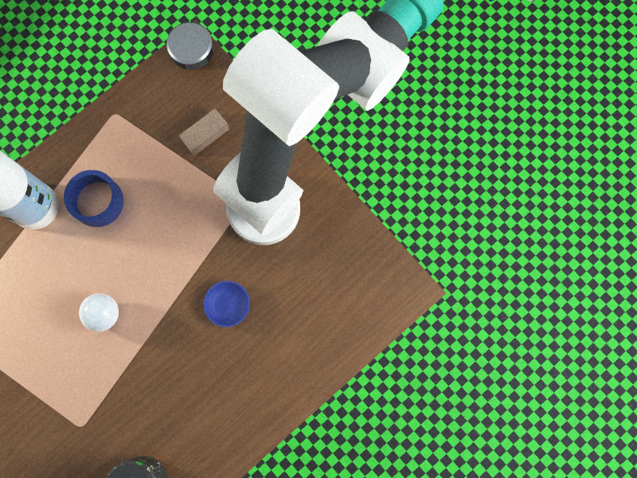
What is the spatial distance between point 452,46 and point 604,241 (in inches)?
27.17

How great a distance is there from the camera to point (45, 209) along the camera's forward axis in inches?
53.30

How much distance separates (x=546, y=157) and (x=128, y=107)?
120.3 centimetres

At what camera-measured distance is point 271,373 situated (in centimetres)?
135.6

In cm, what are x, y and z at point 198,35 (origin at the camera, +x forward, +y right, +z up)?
(143.8, -22.4, 38.1)

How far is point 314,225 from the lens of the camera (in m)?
1.41

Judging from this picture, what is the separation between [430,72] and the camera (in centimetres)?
217.6

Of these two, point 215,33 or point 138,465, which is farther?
point 215,33

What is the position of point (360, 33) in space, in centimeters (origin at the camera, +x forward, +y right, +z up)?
(112.1, 6.1, 30.1)

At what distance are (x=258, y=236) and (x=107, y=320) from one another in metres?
0.30

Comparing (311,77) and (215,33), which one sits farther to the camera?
(215,33)

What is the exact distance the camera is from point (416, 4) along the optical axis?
3.819 ft

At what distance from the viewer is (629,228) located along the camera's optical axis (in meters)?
2.09

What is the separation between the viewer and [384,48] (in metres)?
1.12

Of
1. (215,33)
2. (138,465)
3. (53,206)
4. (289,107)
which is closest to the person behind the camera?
(289,107)

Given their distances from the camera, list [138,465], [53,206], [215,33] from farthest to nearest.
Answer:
[215,33] > [53,206] > [138,465]

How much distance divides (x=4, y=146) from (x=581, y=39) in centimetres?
165.7

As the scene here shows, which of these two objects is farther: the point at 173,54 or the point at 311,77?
the point at 173,54

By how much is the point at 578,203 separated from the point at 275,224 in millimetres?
1135

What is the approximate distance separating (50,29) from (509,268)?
1456 mm

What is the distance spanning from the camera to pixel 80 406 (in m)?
1.34

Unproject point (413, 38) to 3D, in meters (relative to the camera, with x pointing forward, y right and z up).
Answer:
(2.196, 0.272, 0.573)

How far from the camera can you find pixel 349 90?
108.4 centimetres
